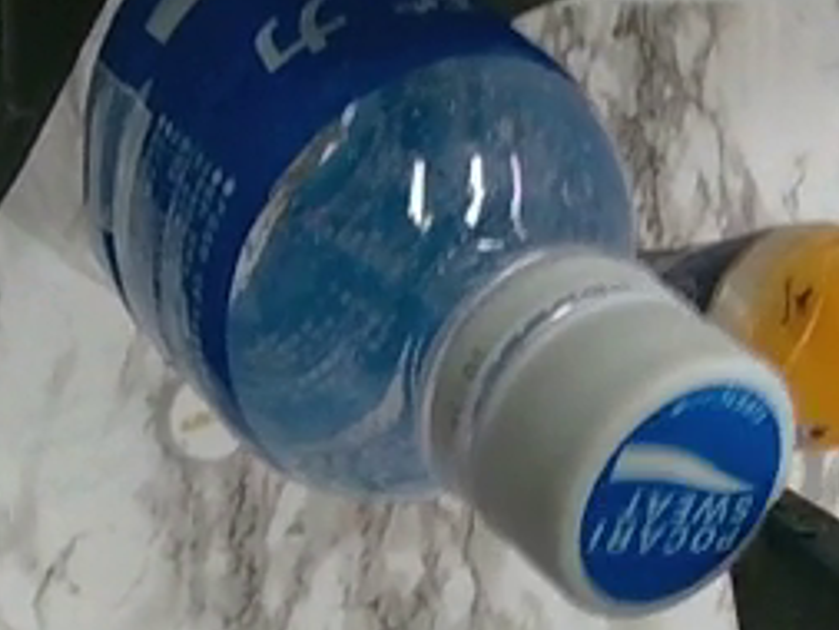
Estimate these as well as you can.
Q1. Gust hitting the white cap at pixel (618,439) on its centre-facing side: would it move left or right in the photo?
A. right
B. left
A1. A

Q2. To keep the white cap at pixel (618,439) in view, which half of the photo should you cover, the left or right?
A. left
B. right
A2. A

